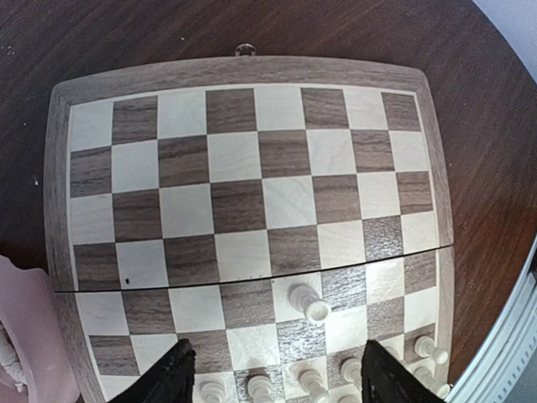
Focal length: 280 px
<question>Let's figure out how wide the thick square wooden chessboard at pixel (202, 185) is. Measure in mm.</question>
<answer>My estimate is 120 mm.</answer>
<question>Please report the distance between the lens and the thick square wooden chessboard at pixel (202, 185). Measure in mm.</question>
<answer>160 mm from the camera.</answer>
